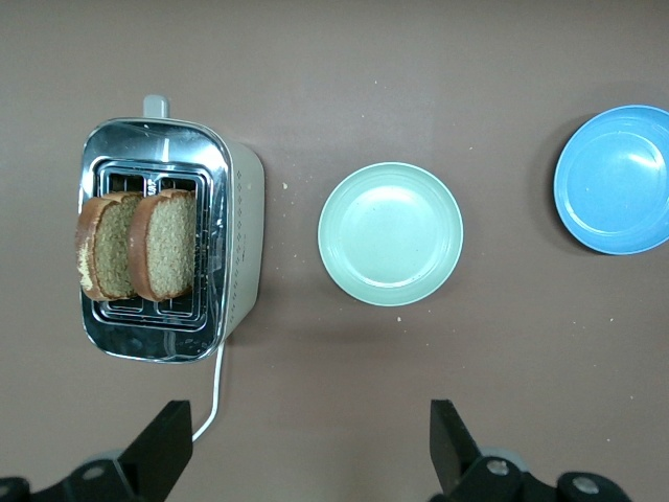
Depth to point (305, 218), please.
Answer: 579 mm
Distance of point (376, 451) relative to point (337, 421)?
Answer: 79 mm
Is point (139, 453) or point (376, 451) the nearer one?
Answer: point (139, 453)
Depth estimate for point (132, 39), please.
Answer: 548 mm
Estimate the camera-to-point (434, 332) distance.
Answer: 599 mm
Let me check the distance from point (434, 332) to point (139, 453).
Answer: 527 mm
